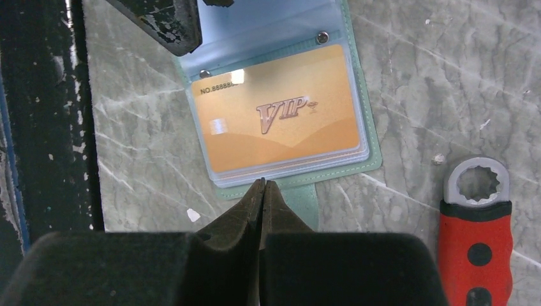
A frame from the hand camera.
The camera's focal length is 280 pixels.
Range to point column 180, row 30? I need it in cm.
About 9.5 centimetres
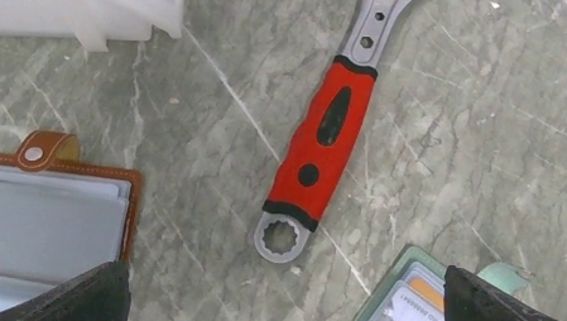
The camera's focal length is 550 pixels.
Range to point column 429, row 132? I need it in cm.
About 34.7 centimetres
